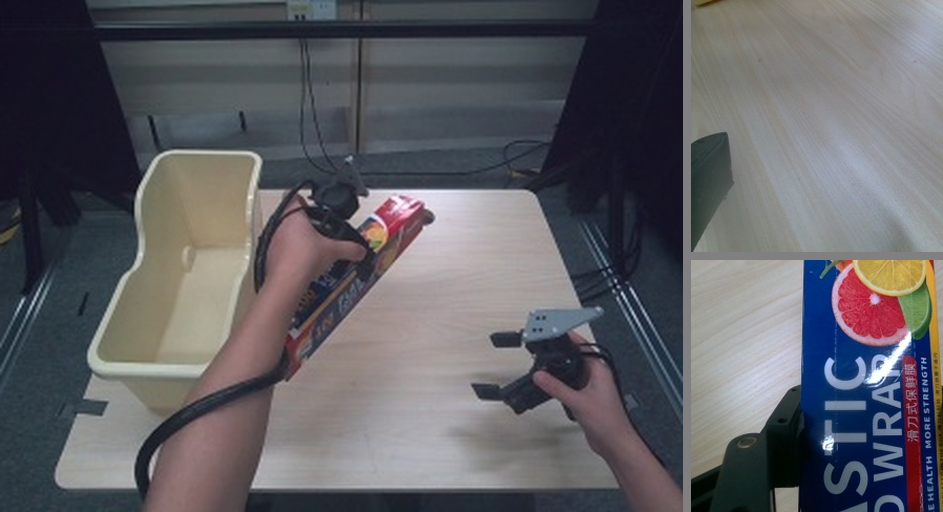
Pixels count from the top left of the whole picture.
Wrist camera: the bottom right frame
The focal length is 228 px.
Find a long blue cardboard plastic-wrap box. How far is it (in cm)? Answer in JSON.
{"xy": [866, 390], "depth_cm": 8.3}
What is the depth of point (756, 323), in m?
0.25
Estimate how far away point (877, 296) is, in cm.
8.8
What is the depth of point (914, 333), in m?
0.09
